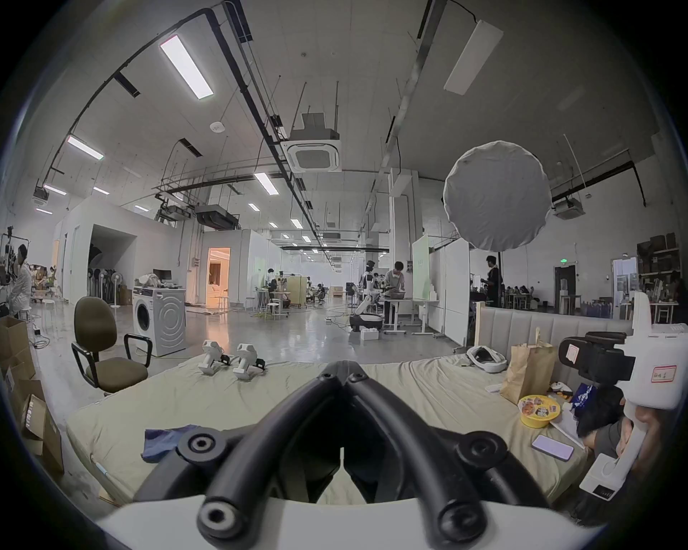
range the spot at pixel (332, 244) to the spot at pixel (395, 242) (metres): 2.65
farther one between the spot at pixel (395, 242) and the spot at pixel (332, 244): spot at pixel (332, 244)
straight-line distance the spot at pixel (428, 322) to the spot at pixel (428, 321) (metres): 0.06
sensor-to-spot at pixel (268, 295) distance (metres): 6.38
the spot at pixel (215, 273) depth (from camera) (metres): 6.75
